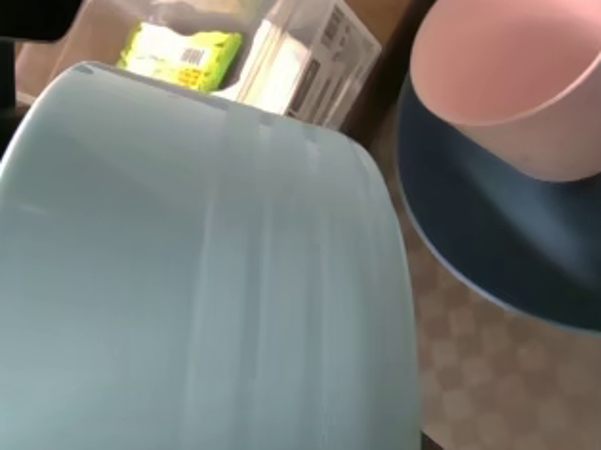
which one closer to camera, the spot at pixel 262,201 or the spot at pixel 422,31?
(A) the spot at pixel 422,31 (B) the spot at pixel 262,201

(B)

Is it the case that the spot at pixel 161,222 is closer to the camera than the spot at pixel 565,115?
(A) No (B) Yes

(B)

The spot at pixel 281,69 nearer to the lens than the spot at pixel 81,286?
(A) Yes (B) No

(B)

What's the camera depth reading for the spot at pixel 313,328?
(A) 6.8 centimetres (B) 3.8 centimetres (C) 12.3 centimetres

(A)

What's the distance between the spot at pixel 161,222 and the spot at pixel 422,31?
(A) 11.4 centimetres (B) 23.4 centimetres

(B)

